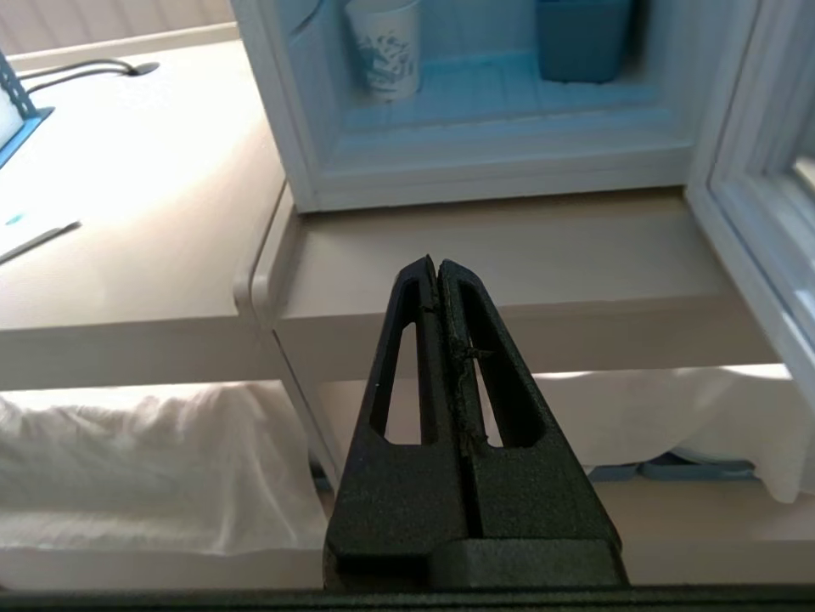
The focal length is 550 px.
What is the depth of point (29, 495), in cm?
92.2
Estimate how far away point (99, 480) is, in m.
0.878
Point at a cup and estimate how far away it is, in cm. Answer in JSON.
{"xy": [394, 41], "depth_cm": 52.9}
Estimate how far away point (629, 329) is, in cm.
43.7
